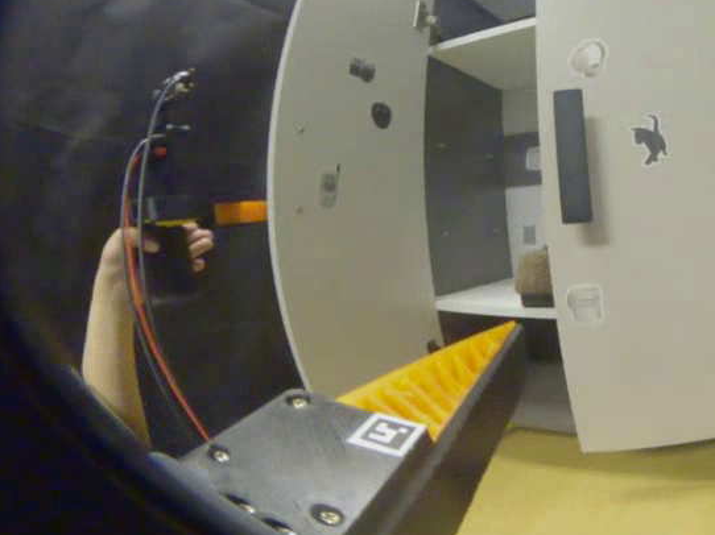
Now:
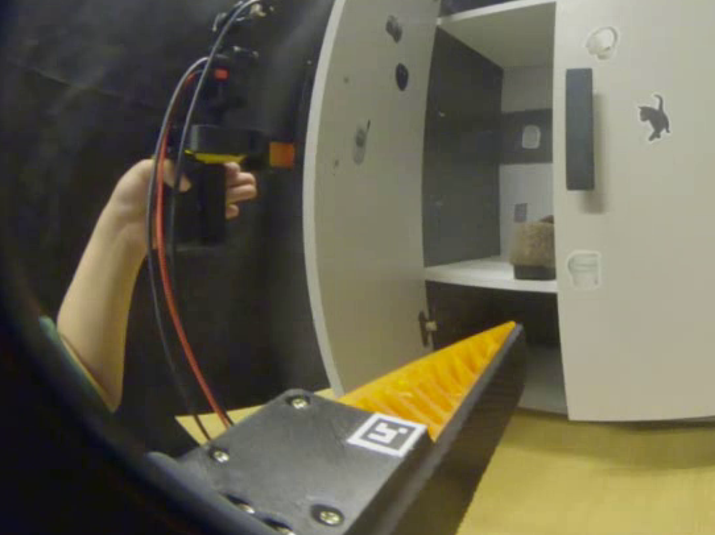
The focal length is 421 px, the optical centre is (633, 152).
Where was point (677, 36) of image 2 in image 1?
[667, 54]
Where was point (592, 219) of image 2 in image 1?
[591, 251]
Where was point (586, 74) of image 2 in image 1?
[575, 95]
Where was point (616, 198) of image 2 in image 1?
[616, 227]
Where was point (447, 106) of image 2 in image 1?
[445, 134]
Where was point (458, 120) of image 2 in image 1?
[457, 147]
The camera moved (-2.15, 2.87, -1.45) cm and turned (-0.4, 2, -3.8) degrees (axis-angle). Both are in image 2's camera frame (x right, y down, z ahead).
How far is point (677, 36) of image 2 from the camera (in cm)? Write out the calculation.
Same point in image 1: (667, 54)
Lens distortion: too large to triangulate
Depth: about 47.7 cm
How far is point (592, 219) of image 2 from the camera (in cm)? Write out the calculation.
Same point in image 1: (591, 251)
Lens distortion: too large to triangulate
Depth: about 43.3 cm
